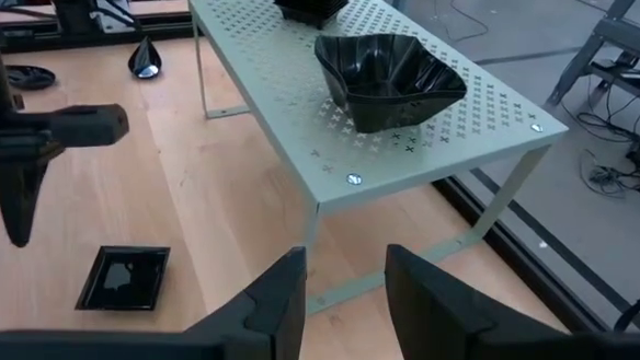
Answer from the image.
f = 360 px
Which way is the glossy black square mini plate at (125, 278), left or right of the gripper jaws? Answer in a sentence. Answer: For the glossy black square mini plate, it's left.
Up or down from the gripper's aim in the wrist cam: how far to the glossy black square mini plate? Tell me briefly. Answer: Around 122 mm down, I think.
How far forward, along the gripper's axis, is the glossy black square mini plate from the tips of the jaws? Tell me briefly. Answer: 175 mm more.
